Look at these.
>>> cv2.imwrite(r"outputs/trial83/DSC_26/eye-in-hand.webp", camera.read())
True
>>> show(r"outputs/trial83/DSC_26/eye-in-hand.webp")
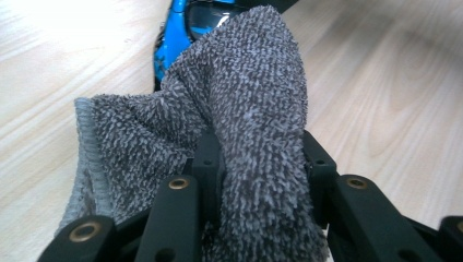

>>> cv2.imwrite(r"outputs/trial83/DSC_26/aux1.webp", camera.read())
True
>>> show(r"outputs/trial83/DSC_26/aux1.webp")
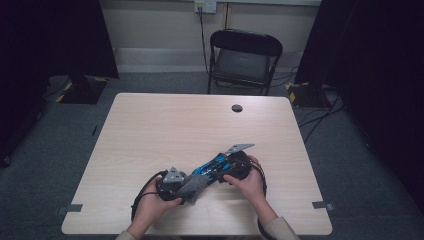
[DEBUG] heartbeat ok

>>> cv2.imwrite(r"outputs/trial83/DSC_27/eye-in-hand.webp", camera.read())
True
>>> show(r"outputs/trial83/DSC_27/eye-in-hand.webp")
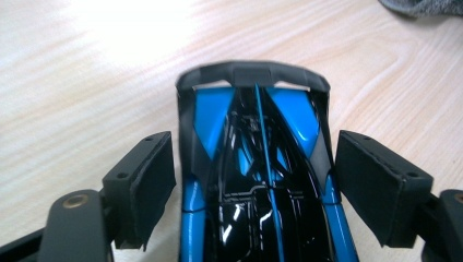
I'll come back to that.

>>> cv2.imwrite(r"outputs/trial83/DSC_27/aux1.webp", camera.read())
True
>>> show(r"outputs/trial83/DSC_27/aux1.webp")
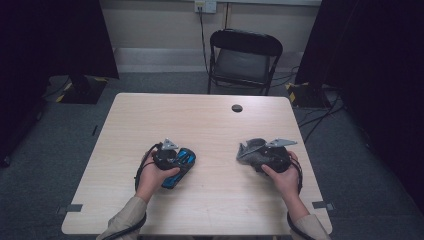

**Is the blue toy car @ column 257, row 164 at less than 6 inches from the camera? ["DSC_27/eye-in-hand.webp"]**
Yes

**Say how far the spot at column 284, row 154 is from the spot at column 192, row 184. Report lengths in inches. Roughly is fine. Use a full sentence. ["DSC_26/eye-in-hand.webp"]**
In the real scene, the spot at column 284, row 154 and the spot at column 192, row 184 are separated by 1 inch, point to point.

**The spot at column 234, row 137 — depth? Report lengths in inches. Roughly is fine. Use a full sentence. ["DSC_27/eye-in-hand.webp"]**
The z-distance from the camera to the spot at column 234, row 137 is 3 inches.

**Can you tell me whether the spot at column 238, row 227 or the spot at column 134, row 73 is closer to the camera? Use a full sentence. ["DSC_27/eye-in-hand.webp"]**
Weighing the spot at column 238, row 227 against the spot at column 134, row 73 for camera distance, the nearer is the spot at column 238, row 227.

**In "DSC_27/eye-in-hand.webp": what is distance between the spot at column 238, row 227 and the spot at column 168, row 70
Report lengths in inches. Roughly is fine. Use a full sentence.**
The actual distance between the spot at column 238, row 227 and the spot at column 168, row 70 is close to 4 inches.

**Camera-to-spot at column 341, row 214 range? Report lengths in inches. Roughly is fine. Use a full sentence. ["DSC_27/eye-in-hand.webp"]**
Looking through the camera, the spot at column 341, row 214 is about 3 inches away.

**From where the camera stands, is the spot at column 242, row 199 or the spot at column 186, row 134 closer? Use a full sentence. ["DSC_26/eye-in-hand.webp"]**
When the spot at column 242, row 199 and the spot at column 186, row 134 are compared by distance to the camera, the closer is the spot at column 242, row 199.

